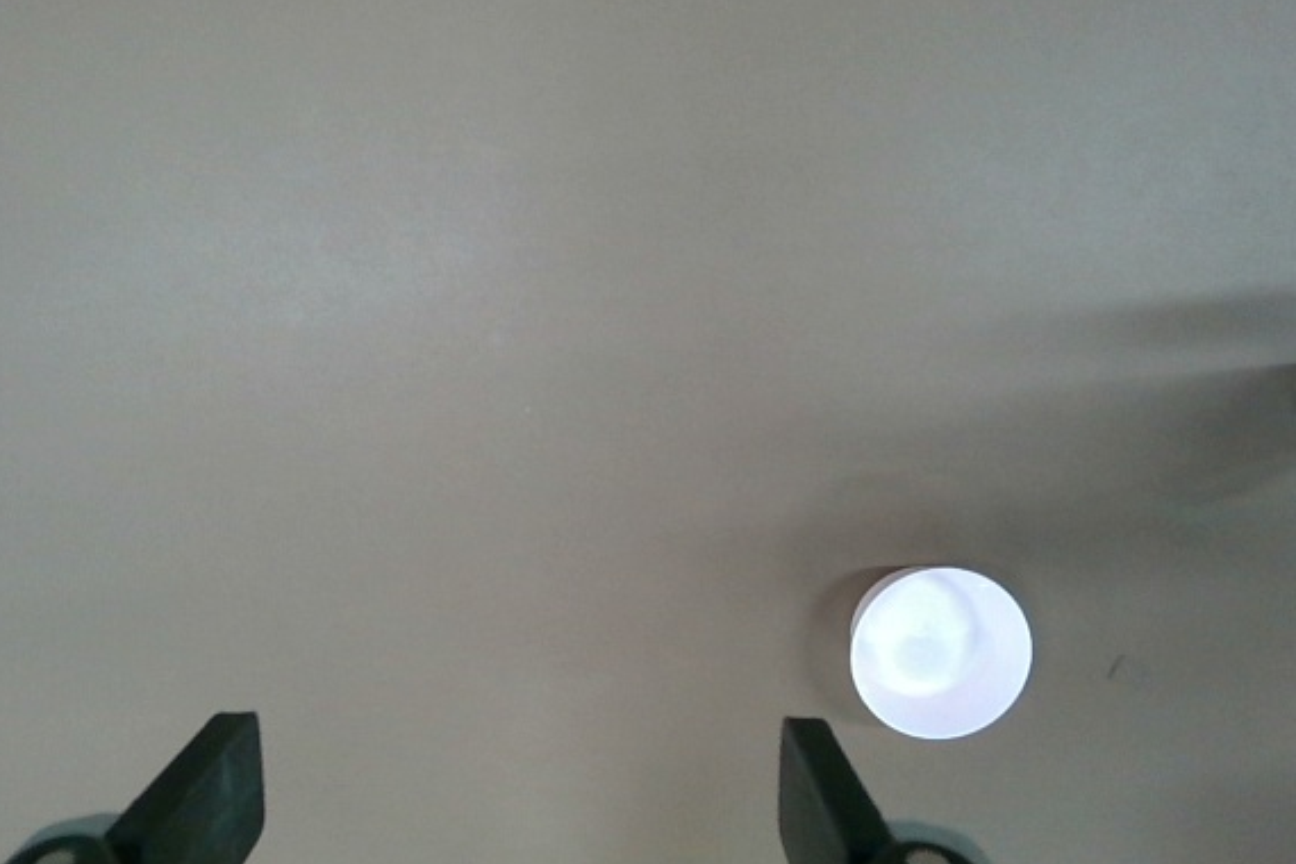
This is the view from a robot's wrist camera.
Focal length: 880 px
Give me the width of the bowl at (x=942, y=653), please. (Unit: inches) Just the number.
4.8

